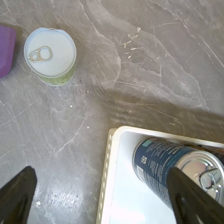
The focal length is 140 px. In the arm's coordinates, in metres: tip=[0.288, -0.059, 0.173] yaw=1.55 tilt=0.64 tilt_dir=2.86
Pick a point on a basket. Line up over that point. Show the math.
Basket: pixel (123, 195)
Spot straight below the gripper: (81, 138)
Offset right in the image ~ 0.079 m
Offset up in the image ~ -0.098 m
Image right, in the arm's axes = (cos(yaw), sin(yaw)) = (cos(1.55), sin(1.55)) = (0.021, 1.000)
Image up, in the arm's axes = (-sin(yaw), cos(yaw)) = (-1.000, 0.021)
Move = offset right * image right + offset up * image up = 0.079 * (0.021, 1.000) + (-0.098) * (-1.000, 0.021) = (0.100, 0.077) m
Goal = tip + move = (0.288, -0.059) + (0.100, 0.077) = (0.388, 0.018) m
Length of the move = sqrt(0.100**2 + 0.077**2) = 0.126 m
Lined up before the move (within 0.02 m)? 0.126 >= 0.02, so no
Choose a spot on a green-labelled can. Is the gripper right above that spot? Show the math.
Green-labelled can: pixel (50, 55)
Spot straight below the gripper: (81, 138)
Offset right in the image ~ -0.055 m
Offset up in the image ~ 0.125 m
Image right, in the arm's axes = (cos(yaw), sin(yaw)) = (cos(1.55), sin(1.55)) = (0.021, 1.000)
Image up, in the arm's axes = (-sin(yaw), cos(yaw)) = (-1.000, 0.021)
Move = offset right * image right + offset up * image up = -0.055 * (0.021, 1.000) + 0.125 * (-1.000, 0.021) = (-0.126, -0.052) m
Goal = tip + move = (0.288, -0.059) + (-0.126, -0.052) = (0.162, -0.111) m
Length of the move = sqrt((-0.126)**2 + (-0.052)**2) = 0.136 m
Lined up (within 0.02 m)? 0.136 >= 0.02, so no
